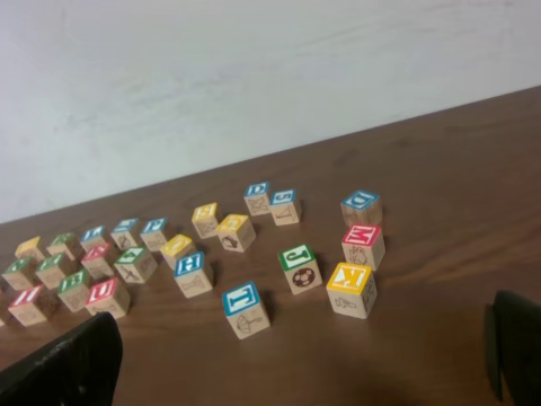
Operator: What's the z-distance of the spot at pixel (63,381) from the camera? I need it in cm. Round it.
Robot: 8 cm
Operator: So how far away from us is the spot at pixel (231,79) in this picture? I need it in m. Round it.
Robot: 0.57 m
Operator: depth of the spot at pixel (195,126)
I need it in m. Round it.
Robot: 0.62 m
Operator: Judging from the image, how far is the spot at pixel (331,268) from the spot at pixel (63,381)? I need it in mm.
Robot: 296 mm
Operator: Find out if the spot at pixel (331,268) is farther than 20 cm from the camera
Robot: Yes
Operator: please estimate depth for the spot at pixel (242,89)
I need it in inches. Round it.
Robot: 23 in
